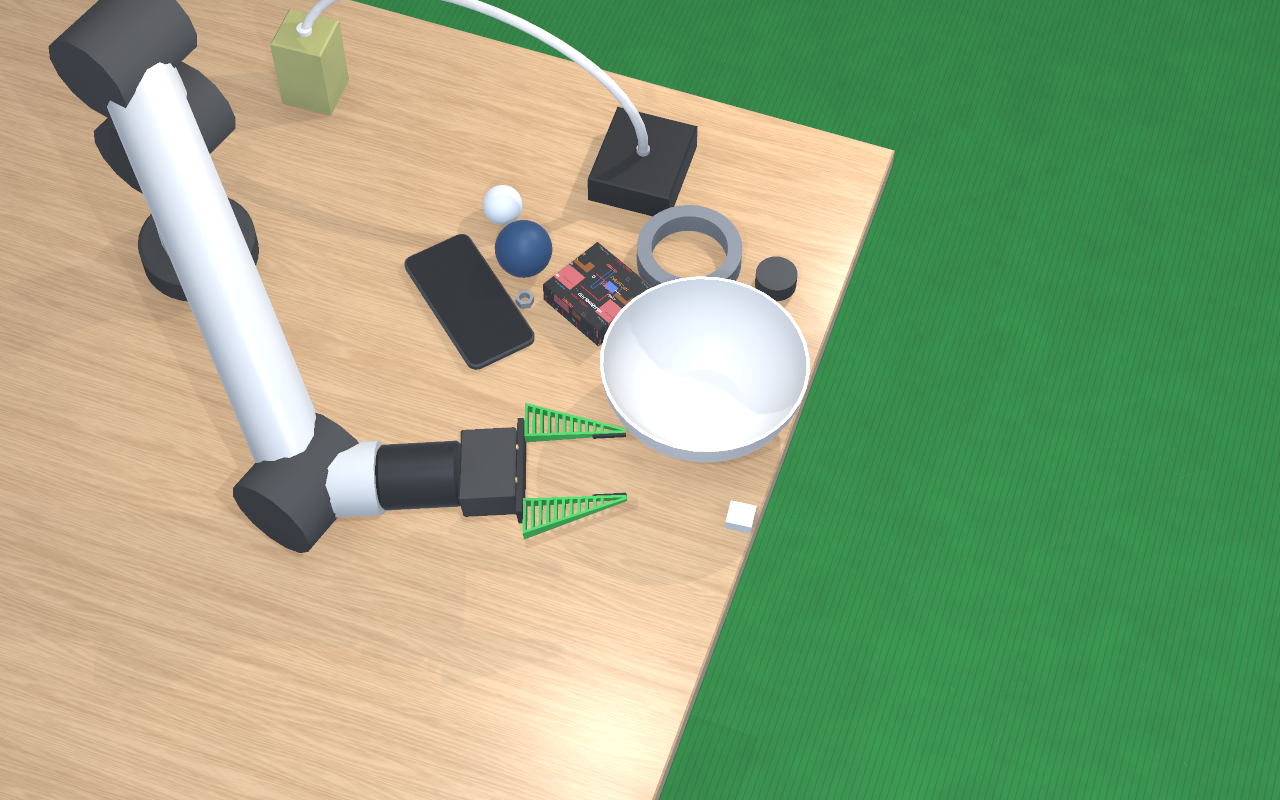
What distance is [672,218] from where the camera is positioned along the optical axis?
2067mm

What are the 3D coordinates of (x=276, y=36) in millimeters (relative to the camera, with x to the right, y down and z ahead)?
(-368, -368, 2097)

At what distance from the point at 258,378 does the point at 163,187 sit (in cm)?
18.5

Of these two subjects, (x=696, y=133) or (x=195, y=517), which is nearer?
(x=195, y=517)

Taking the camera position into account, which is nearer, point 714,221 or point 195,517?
point 195,517

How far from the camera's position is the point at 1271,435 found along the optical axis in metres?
3.019

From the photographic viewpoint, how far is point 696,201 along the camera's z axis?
2.109 m

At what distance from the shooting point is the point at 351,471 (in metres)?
1.832

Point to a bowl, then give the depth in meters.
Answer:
(704, 368), 1.996 meters

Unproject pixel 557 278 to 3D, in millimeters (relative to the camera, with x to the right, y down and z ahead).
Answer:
(-80, -118, 2022)

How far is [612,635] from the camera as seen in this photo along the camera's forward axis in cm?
184.8

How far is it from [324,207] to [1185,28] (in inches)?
73.38

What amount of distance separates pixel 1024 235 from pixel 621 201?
127.7cm

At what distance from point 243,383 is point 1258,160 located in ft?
6.609

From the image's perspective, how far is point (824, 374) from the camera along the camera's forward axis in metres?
3.069

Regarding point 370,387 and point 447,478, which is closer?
point 447,478

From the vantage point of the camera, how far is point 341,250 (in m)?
2.072

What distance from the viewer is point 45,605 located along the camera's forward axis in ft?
6.099
